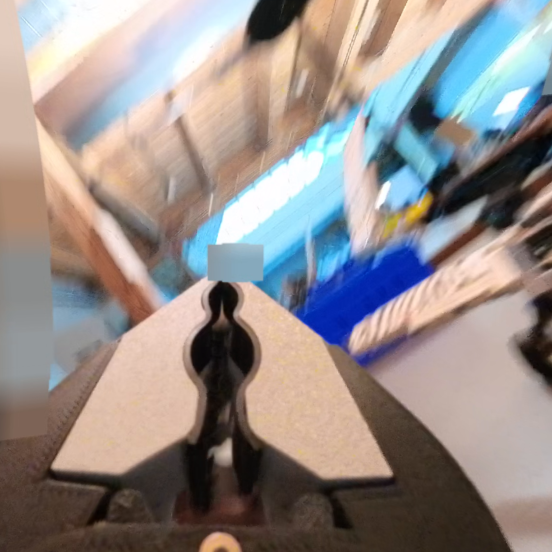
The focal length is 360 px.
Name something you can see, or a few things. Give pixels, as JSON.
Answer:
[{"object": "bin", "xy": [366, 304]}, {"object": "dark narrow strip", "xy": [214, 388]}]

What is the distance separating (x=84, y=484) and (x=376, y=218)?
130.3 centimetres

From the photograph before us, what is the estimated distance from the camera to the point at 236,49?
13.842 ft

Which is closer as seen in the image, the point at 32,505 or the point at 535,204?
the point at 32,505

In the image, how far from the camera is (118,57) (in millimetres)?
2354

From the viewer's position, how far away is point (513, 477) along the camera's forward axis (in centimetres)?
19.9

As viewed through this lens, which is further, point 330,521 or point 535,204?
point 535,204

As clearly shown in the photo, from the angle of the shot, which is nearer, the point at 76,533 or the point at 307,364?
the point at 76,533

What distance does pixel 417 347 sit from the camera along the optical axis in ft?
1.57

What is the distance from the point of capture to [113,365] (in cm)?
8.1

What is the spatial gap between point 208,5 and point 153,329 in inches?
114.47

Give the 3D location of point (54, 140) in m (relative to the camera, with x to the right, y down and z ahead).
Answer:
(-1.479, -0.880, 2.286)

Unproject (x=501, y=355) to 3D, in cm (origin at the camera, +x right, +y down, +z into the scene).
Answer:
(18.0, 6.9, 32.5)

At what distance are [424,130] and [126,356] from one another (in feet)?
10.38

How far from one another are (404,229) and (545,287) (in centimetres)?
320.7

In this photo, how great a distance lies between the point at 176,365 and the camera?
0.08 metres

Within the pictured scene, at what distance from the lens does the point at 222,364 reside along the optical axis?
0.17 meters

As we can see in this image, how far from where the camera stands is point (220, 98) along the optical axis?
4.80m
